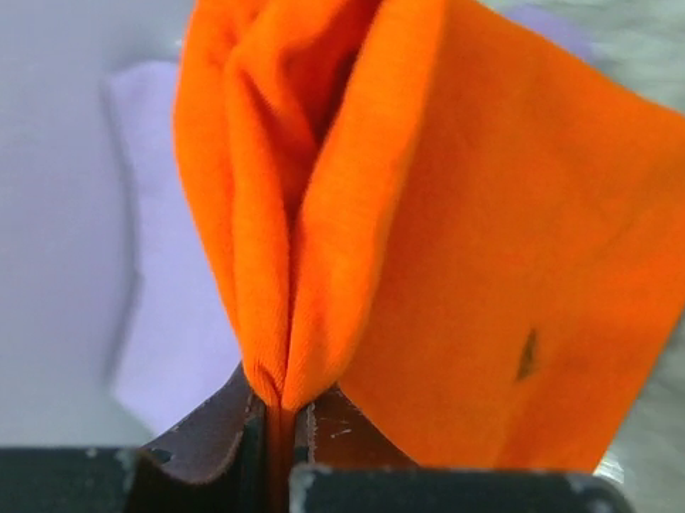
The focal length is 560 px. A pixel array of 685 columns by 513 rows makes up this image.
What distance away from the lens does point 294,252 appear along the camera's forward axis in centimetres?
11.2

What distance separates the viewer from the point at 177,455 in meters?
0.07

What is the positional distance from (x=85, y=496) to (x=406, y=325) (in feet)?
0.49

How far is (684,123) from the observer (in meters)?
0.21

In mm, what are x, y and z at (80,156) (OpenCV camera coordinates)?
(-146, -56, 304)

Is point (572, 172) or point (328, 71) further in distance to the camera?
point (572, 172)

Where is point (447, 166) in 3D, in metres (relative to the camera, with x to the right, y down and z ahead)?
(0.033, -0.028, 0.180)

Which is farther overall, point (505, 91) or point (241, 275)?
point (505, 91)

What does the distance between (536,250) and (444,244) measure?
45 millimetres

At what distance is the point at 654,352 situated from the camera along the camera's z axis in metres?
0.22

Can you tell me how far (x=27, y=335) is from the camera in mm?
301

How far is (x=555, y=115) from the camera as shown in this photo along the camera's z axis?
199mm

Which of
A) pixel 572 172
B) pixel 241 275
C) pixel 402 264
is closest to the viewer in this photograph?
pixel 241 275

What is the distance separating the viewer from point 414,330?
0.18 meters

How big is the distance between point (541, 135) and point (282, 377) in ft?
0.46

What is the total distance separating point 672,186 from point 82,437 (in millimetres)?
353

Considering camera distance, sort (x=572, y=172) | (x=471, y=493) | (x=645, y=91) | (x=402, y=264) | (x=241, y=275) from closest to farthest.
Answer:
1. (x=471, y=493)
2. (x=241, y=275)
3. (x=402, y=264)
4. (x=572, y=172)
5. (x=645, y=91)

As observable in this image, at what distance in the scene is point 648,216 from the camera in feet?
0.69

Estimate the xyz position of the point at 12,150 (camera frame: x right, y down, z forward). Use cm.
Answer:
(-16.6, -5.3, 27.3)

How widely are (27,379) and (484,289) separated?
0.26 m

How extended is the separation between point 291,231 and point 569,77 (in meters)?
0.14

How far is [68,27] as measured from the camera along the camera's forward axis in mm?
282
